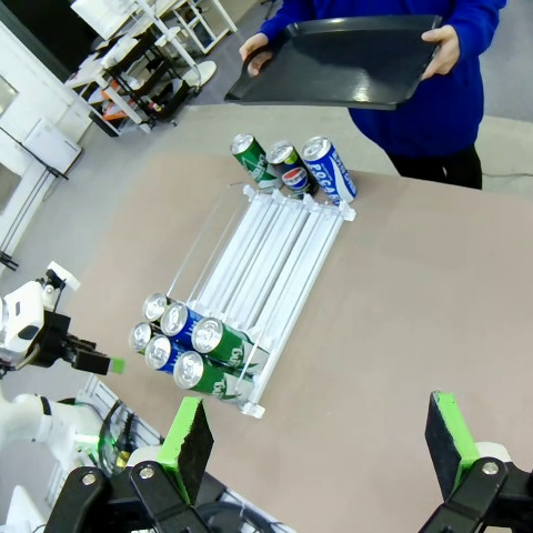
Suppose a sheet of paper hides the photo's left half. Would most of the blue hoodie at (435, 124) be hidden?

no

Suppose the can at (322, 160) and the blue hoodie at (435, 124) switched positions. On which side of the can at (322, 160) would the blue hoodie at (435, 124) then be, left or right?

left

